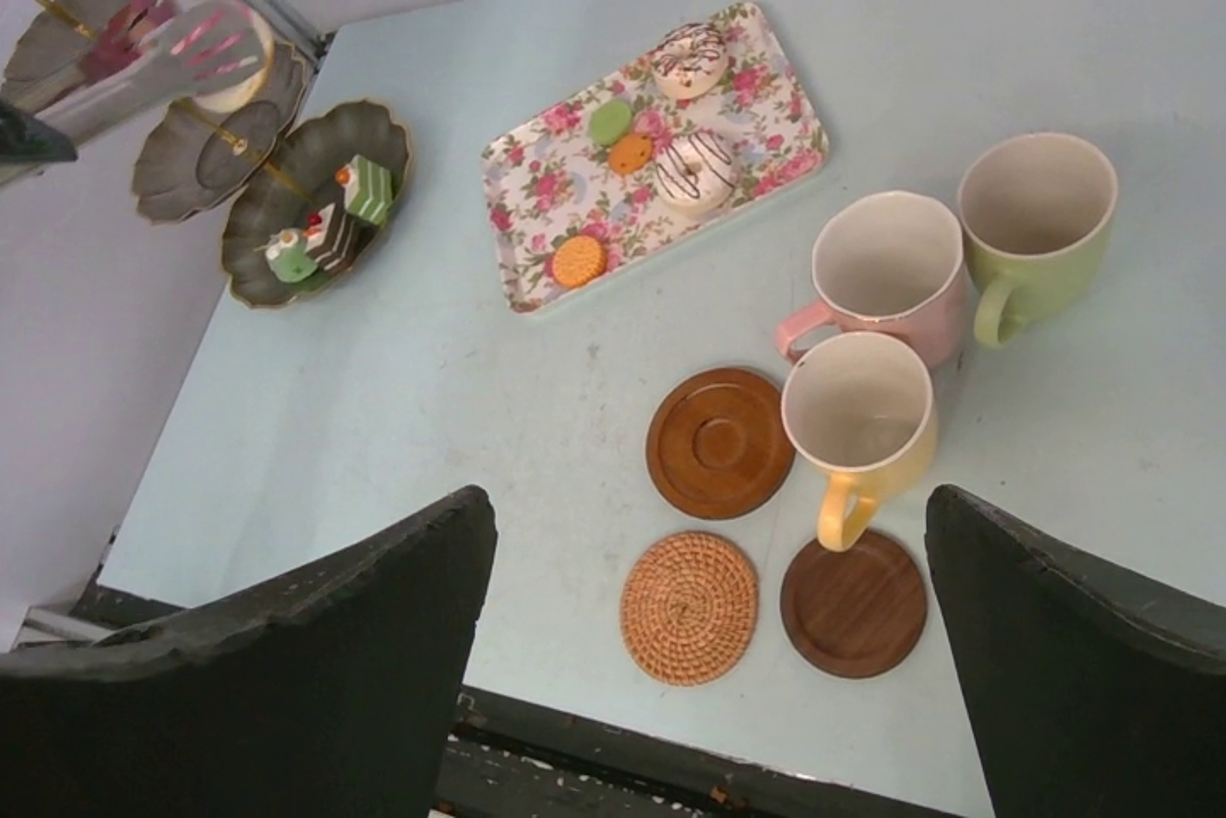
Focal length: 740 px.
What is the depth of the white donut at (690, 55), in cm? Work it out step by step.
Physical size ≈ 6.7 cm
Edges: (656, 77), (726, 42)
Size in the image = √((726 − 656)² + (77 − 42)²) = 78 px
Distance = focal length × physical size ÷ size in the image = 740 × 6.7 ÷ 78 = 63.6 cm
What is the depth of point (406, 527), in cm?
11.5
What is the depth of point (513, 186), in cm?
69.2
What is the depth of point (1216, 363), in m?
0.427
